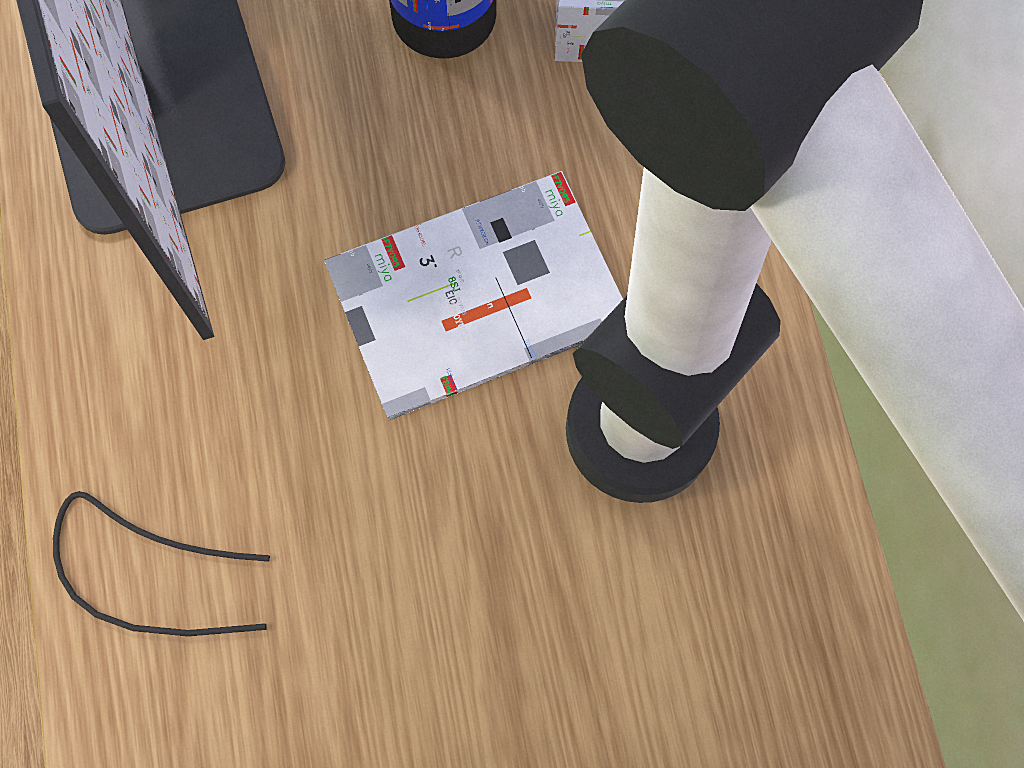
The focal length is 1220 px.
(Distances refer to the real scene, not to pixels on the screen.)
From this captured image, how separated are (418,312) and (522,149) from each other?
16.5 centimetres

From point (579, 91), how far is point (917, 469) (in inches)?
22.44

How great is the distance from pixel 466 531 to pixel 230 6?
0.48 metres

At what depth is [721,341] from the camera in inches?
25.48

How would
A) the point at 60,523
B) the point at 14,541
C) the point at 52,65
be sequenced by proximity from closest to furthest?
1. the point at 52,65
2. the point at 60,523
3. the point at 14,541

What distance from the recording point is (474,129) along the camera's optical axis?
992mm

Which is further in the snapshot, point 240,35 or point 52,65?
point 240,35

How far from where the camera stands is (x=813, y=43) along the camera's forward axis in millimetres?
408

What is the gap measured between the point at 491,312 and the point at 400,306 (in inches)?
2.75

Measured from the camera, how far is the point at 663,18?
0.41 metres

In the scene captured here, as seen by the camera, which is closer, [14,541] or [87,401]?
[87,401]

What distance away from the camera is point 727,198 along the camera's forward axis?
448 mm

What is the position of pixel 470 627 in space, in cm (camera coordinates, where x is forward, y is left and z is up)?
(87.3, 3.0, -17.4)

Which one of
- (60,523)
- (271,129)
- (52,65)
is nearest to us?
(52,65)

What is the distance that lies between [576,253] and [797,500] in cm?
25.2

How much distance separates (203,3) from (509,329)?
0.38m

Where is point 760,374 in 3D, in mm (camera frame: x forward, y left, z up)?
(932, -190, 7)

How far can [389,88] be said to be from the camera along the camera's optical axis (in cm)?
100.2

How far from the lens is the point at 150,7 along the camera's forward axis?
1.01m

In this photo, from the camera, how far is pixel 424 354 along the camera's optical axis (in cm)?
92.4

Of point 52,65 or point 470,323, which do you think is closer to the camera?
point 52,65

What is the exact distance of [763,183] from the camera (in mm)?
422

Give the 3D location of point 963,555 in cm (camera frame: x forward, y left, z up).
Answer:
(120.8, -44.6, -16.9)
